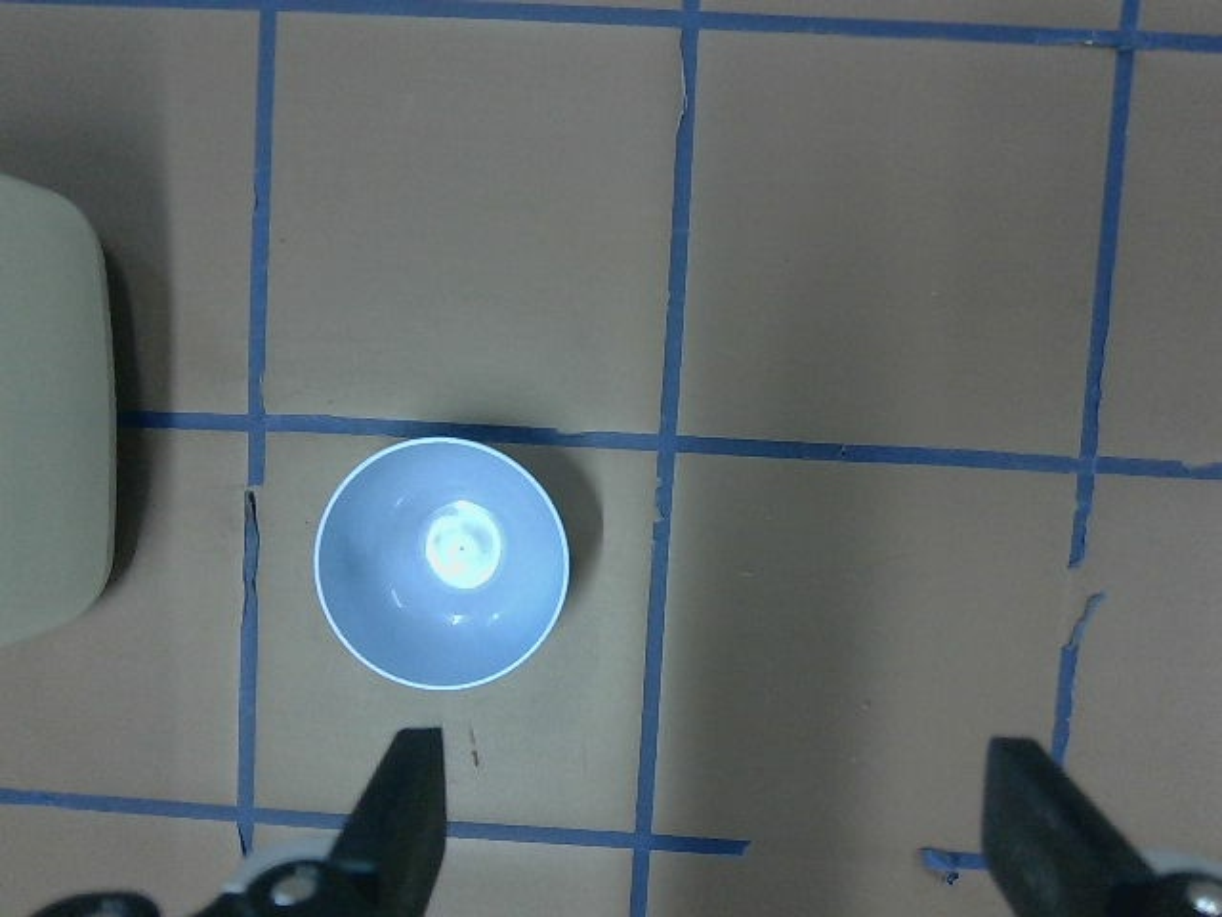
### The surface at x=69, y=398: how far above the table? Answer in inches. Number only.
2.3

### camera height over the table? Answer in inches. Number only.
20.3

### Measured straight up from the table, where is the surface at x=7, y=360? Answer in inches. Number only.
3.9

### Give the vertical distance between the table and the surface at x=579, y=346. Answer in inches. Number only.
0.0

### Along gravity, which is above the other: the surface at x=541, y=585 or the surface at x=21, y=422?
surface at x=21, y=422

